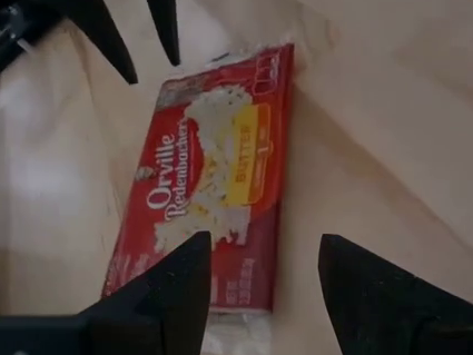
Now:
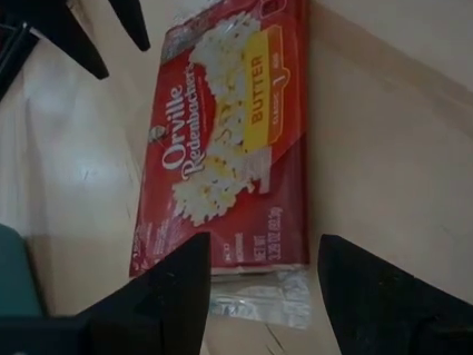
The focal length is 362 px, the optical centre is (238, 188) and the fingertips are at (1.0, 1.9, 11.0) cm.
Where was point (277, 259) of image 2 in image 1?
[246, 304]
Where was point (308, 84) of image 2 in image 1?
[287, 158]
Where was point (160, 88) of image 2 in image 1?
[153, 132]
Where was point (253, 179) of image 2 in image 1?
[231, 231]
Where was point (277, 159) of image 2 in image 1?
[255, 218]
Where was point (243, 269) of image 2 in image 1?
[215, 309]
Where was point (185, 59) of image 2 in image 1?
[180, 112]
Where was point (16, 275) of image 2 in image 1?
out of view
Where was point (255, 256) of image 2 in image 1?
[227, 299]
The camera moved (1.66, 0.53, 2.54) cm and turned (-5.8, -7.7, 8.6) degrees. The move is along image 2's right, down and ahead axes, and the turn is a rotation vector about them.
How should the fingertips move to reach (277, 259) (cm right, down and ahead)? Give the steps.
Same point in image 1: (246, 304)
Lens distortion: small
Corrected for the turn = (246, 304) rotated by (5.8, 7.7, -8.6) degrees = (309, 260)
Disparity in x = 309 - 277 = 32 px
Pixels from centre = 309 - 238 = 71 px
Depth = (focal length * move right - pixels from centre * move ahead) / disparity = (362 * 1.66 - 71 * 2.54) / 32 = (600.92 - 180.34) / 32 = 420.58 / 32 = 13.1 cm
Right of the camera = (x - centre x) * depth / focal length = (277 - 238) * 13.1 / 362 = 1.4 cm
Down from the camera = (y - centre y) * depth / focal length = (259 - 188) * 13.1 / 362 = 2.6 cm
From the fingertips = (right, down, depth) - fingertips = (1.4, 2.6, 13.1) - (1.0, 1.9, 11.0) = (0.4, 0.7, 2.1) cm
Would closing now pinch that exact spot? no
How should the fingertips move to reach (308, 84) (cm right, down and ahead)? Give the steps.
Same point in image 1: (287, 158)
Lens distortion: small
Corrected for the turn = (287, 158) rotated by (5.8, 7.7, -8.6) degrees = (331, 108)
Disparity in y = 108 - 84 = 24 px
Pixels from centre = 108 - 188 = -80 px
Depth = (focal length * move down - pixels from centre * move ahead) / disparity = (362 * 0.53 - (-80) * 2.54) / 24 = (191.86 - (-203.2)) / 24 = 395.06 / 24 = 16.5 cm
Right of the camera = (x - centre x) * depth / focal length = (308 - 238) * 16.5 / 362 = 3.2 cm
Down from the camera = (y - centre y) * depth / focal length = (84 - 188) * 16.5 / 362 = -4.7 cm
From the fingertips = (right, down, depth) - fingertips = (3.2, -4.7, 16.5) - (1.0, 1.9, 11.0) = (2.2, -6.6, 5.5) cm
Would closing now pinch that exact spot? no
